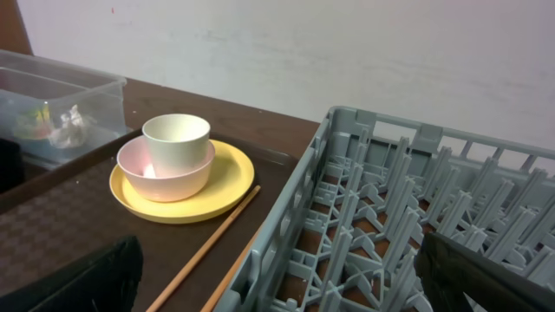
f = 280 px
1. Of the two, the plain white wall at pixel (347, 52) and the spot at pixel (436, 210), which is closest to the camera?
the spot at pixel (436, 210)
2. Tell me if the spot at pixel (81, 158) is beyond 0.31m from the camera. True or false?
true
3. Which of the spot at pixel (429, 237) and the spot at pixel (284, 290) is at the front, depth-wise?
the spot at pixel (429, 237)
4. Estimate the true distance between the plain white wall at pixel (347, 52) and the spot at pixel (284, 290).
around 0.450m
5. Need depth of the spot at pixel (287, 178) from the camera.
around 0.423m
